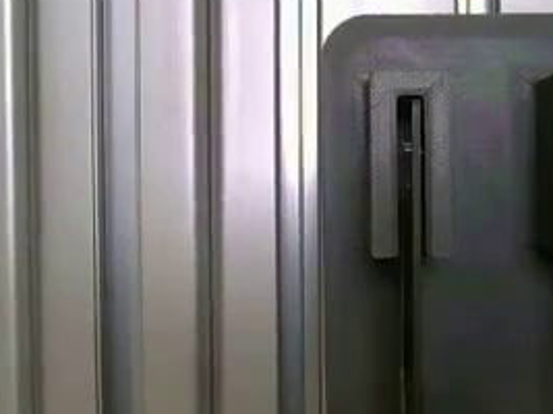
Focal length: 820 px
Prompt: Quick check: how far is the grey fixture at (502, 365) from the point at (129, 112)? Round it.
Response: 10 cm

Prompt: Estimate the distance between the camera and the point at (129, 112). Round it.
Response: 18 cm

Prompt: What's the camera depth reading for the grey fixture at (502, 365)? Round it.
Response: 17 cm

